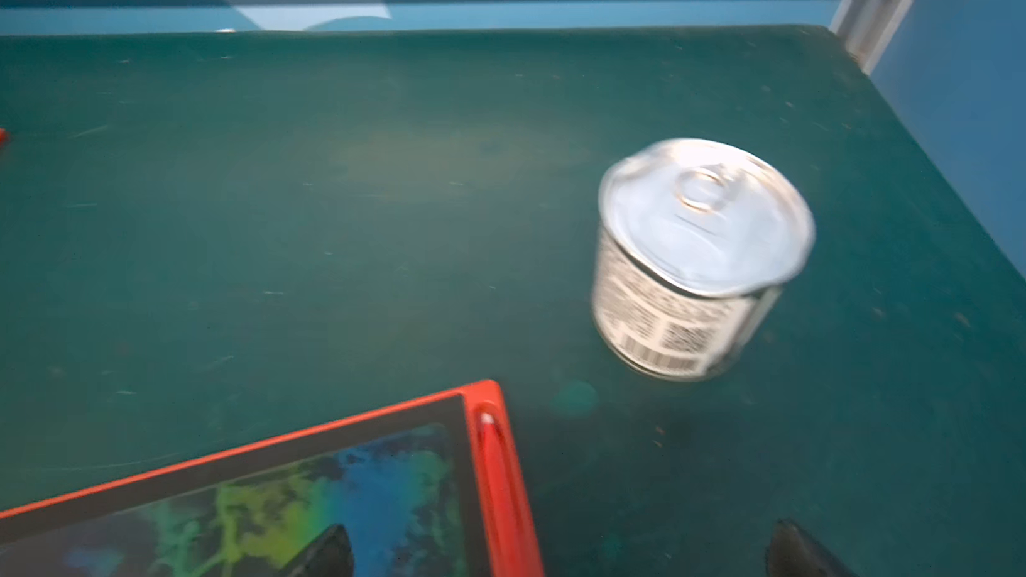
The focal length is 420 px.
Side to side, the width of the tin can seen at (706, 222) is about 8 centimeters.
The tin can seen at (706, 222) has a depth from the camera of 17 centimeters.
